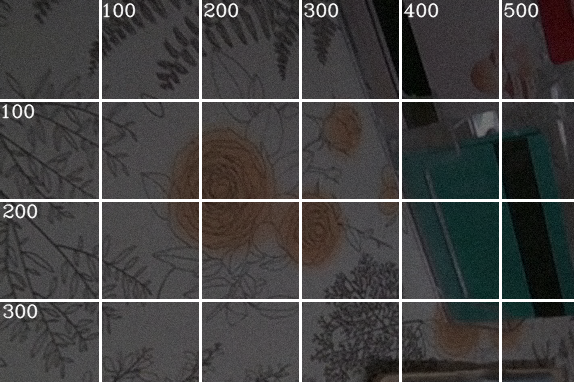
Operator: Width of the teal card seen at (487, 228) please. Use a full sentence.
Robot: The breadth of the teal card seen at (487, 228) is about 6 centimetres.
